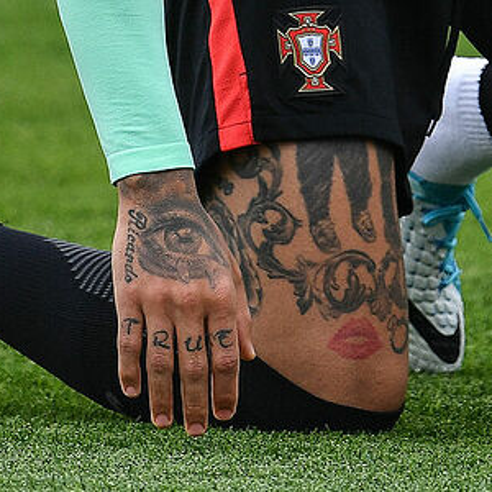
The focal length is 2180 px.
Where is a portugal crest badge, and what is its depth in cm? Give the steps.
Location: (310, 50)
Edges: (304, 12), (318, 92)
Size in the image = √((318 − 304)² + (92 − 12)²) = 81 px
Actual size ≈ 6.3 cm
Depth = focal length × actual size / size in the image = 2180 × 6.3 / 81 = 169.6 cm
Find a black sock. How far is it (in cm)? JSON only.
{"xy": [86, 328], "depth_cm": 170.3}
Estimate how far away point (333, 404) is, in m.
1.668
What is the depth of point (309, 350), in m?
1.678
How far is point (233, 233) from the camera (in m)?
1.711
